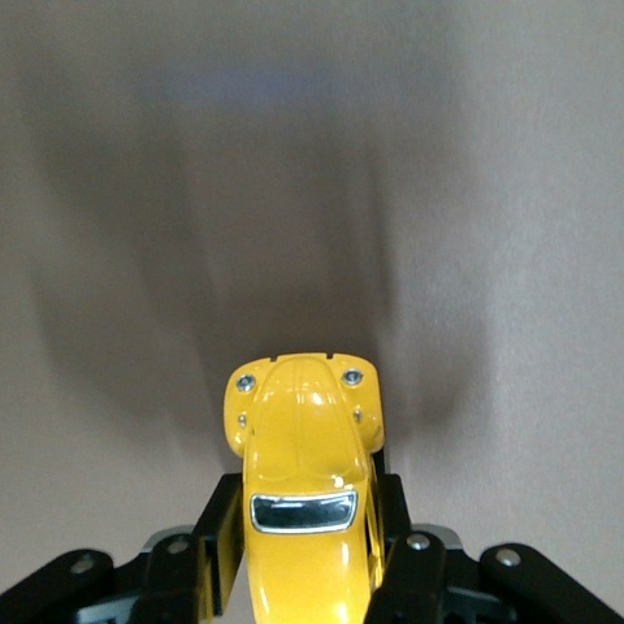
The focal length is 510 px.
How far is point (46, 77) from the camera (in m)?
0.144
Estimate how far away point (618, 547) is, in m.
0.168
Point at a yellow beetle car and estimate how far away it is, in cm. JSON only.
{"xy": [303, 412], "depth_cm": 12.7}
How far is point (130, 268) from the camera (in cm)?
15.6
